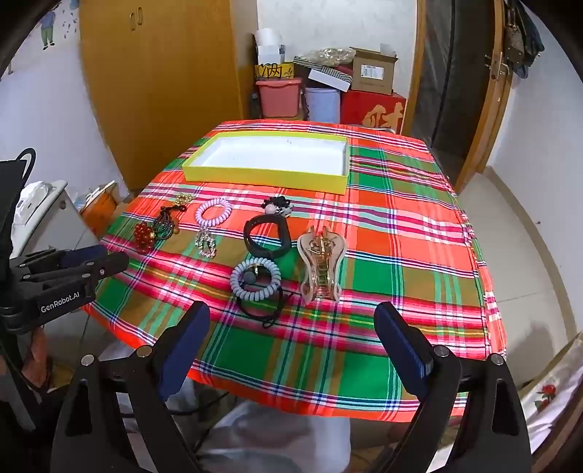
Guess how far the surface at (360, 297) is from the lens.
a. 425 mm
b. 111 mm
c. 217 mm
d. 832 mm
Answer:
c. 217 mm
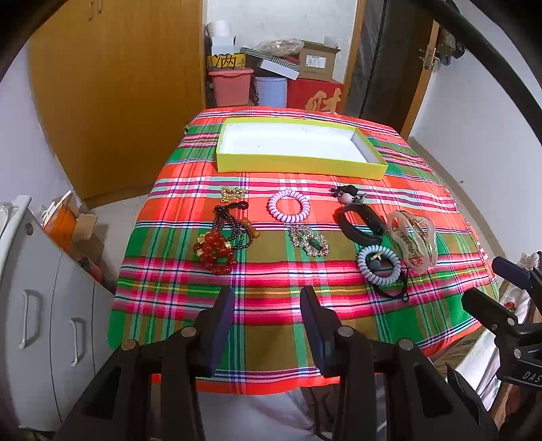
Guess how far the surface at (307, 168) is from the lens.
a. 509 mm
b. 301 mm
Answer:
b. 301 mm
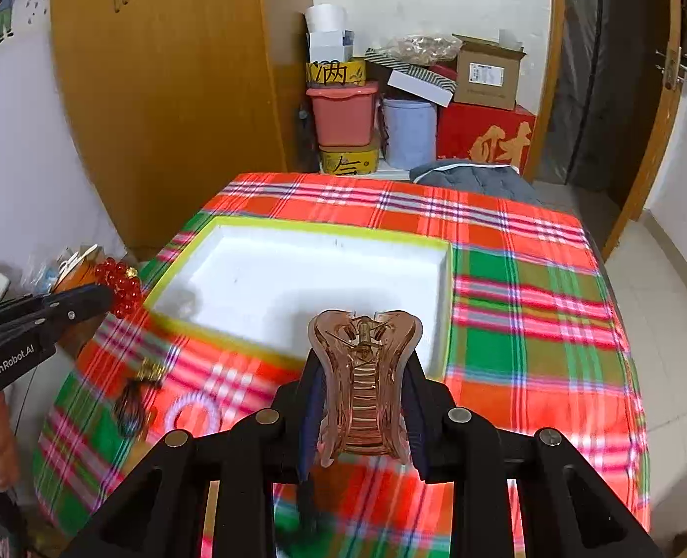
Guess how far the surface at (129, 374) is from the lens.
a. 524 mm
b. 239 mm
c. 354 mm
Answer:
b. 239 mm
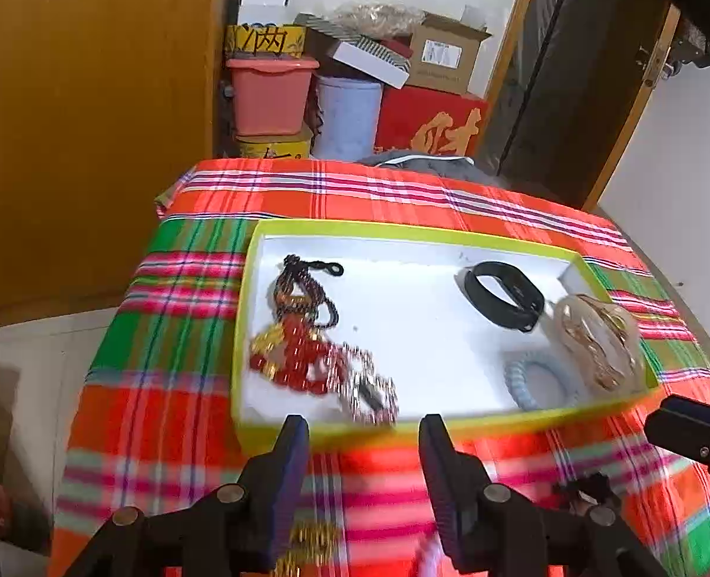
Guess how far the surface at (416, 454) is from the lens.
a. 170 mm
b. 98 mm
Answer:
a. 170 mm
